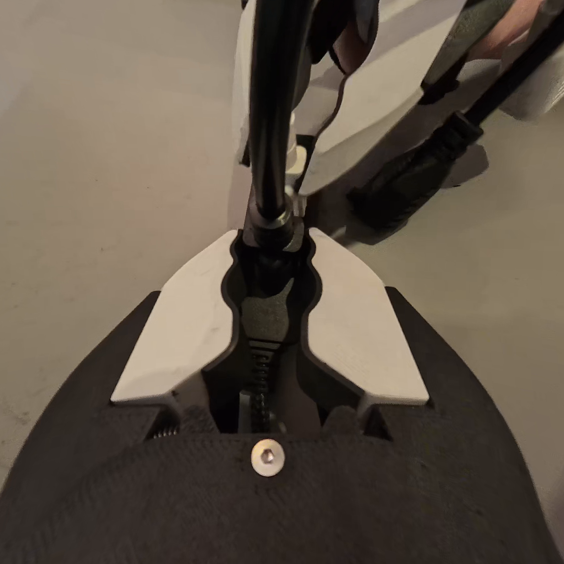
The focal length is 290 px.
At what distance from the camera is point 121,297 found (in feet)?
0.53

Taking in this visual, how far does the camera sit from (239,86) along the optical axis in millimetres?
105

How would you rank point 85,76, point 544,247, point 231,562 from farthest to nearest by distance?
point 85,76, point 544,247, point 231,562

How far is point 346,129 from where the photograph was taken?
9.8 cm

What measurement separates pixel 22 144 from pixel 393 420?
0.27 m

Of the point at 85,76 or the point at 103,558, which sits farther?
the point at 85,76

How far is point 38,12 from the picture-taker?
22.0cm

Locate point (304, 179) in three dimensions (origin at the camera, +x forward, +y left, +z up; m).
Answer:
(0.109, -0.009, 0.041)

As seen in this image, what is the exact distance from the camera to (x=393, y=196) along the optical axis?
0.15 metres

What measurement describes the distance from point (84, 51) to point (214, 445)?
0.986 ft

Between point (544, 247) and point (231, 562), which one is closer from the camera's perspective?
point (231, 562)

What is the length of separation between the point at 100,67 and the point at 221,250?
8.41 inches

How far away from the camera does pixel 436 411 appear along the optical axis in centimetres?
6.4

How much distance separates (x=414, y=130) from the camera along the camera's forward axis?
0.630 feet

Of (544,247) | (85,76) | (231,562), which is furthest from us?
(85,76)

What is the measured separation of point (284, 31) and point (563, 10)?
111mm

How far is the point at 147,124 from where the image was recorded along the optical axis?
0.628 feet

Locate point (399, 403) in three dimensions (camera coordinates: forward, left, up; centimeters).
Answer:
(6.5, -2.5, -2.6)

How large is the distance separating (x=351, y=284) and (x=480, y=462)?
0.05m

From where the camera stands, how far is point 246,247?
0.11m

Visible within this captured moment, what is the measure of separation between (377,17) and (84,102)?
21.1 centimetres

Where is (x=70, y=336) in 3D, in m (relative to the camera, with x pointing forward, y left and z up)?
(0.154, 0.114, -0.028)
